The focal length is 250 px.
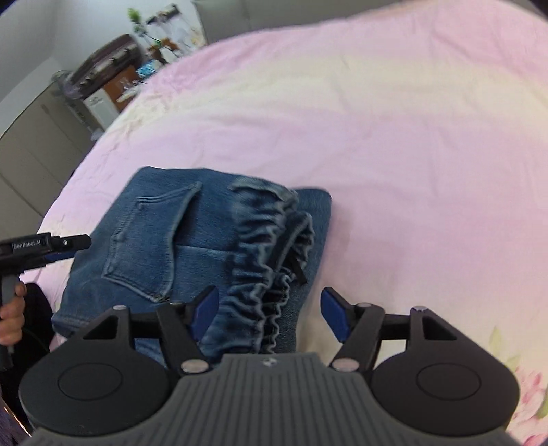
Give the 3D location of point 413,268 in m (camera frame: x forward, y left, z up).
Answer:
(0.198, -0.123, -0.034)

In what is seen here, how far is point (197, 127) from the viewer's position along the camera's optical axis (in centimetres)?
47.0

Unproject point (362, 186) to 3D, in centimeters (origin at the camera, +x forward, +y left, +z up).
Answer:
(27.2, -10.0, 5.0)

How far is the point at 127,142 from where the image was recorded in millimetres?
567

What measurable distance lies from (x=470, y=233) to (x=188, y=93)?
70.9 cm

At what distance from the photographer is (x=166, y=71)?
71.0 centimetres

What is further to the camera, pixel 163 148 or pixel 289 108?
pixel 163 148

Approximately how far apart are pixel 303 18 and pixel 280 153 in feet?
2.767

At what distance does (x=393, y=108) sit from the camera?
32.4 cm

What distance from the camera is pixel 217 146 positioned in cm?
40.4

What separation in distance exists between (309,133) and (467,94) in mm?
297

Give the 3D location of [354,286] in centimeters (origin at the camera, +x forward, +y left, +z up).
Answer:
(21.2, -7.1, -4.9)

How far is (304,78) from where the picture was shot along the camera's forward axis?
0.445 metres

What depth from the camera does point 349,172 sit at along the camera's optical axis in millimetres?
289

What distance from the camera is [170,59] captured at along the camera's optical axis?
1.323m

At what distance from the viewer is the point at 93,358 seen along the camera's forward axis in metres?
0.050

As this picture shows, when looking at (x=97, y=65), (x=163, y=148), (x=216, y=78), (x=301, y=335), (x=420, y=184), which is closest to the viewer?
(x=301, y=335)

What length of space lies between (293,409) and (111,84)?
203.5 cm

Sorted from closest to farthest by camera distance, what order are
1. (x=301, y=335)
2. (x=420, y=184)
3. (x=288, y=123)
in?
(x=301, y=335), (x=420, y=184), (x=288, y=123)

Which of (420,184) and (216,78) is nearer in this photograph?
(420,184)

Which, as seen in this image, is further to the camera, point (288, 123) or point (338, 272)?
point (288, 123)

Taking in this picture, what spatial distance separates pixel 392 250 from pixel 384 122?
20.5cm

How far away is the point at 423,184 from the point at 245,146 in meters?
0.262
